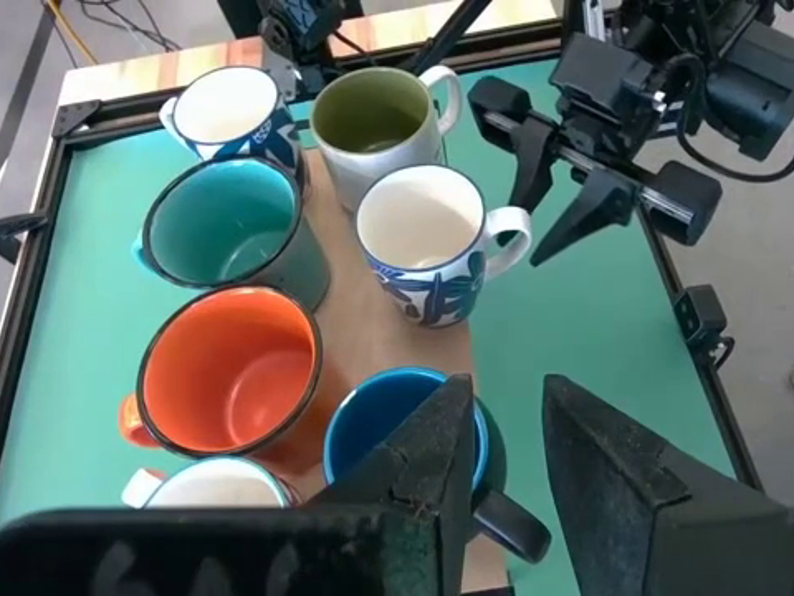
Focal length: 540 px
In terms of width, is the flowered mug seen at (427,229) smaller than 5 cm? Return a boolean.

False

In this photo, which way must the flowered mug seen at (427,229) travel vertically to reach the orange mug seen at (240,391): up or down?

Down.

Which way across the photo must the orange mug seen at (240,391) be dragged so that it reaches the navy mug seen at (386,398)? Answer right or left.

Right.

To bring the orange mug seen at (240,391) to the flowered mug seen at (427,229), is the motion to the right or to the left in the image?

Right.

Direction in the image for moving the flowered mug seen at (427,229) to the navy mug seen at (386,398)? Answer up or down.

Down.

